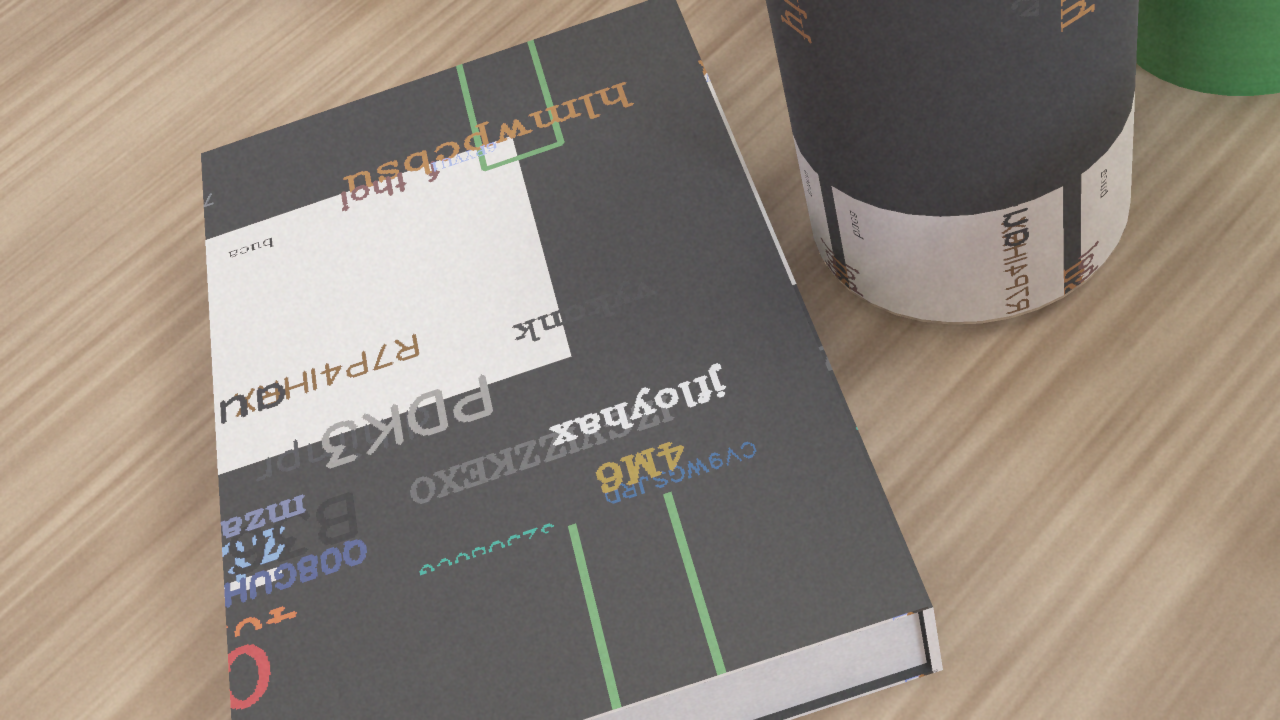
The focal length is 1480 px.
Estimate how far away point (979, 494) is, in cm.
30.8
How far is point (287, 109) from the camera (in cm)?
44.2
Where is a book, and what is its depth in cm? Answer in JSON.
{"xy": [536, 410], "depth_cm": 31.5}
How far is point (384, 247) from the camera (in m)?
0.36
